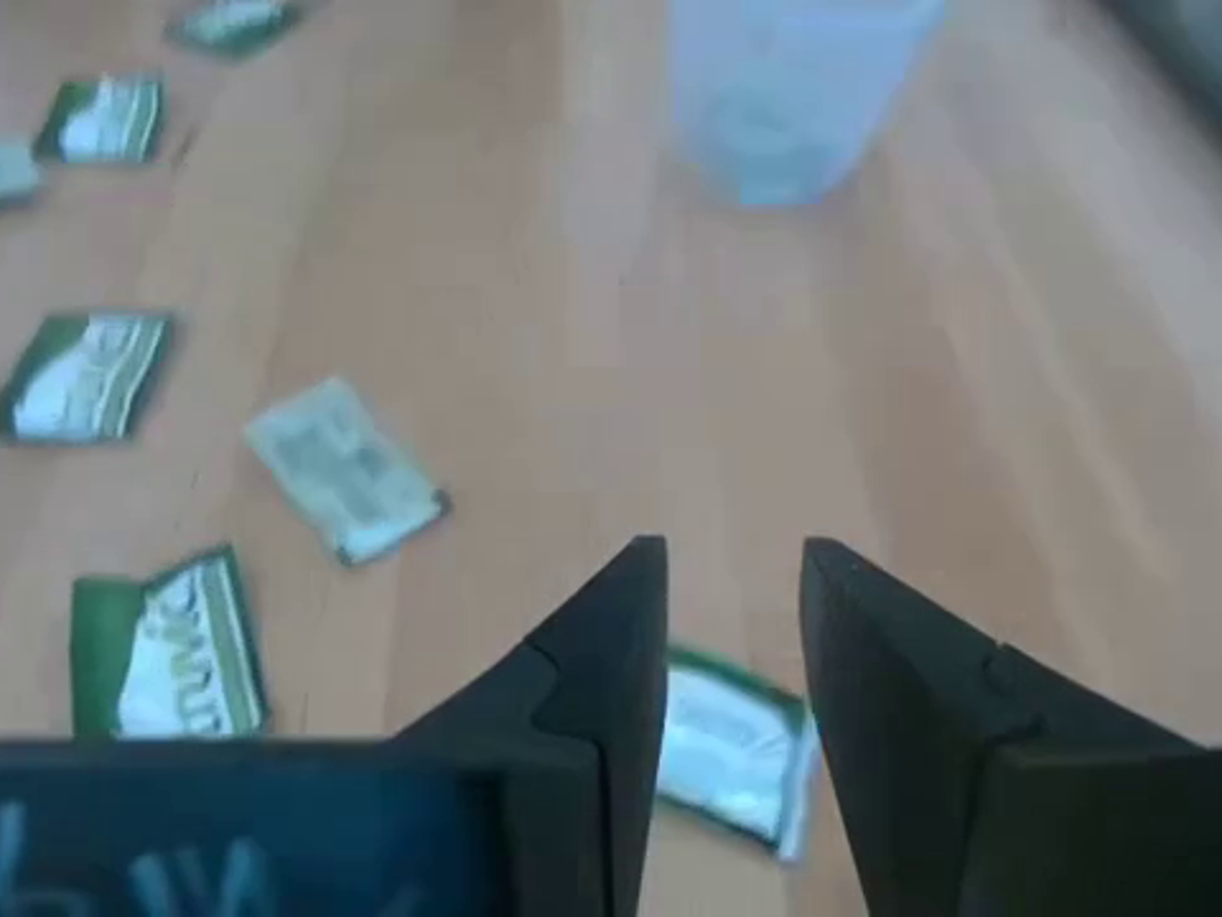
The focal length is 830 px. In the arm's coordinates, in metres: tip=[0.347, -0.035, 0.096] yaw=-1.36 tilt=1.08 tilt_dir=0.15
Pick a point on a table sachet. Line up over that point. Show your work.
Table sachet: at (724, 742)
Spot straight below the gripper: (644, 840)
Gap right in the image ≈ 0.018 m
Gap up in the image ≈ 0.023 m
Image right, in the arm's axes = (cos(yaw), sin(yaw)) = (cos(-1.36), sin(-1.36)) = (0.209, -0.978)
Image up, in the arm's axes = (-sin(yaw), cos(yaw)) = (0.978, 0.209)
Move = gap right × image right + gap up × image up = 0.018 × (0.209, -0.978) + 0.023 × (0.978, 0.209) = (0.026, -0.013) m
New position = tip + move = (0.347, -0.035) + (0.026, -0.013) = (0.373, -0.048) m
Distance to move = √(0.026² + (-0.013)²) = 0.029 m
Lined up already (within 0.02 m)? 0.029 ≥ 0.02, so no
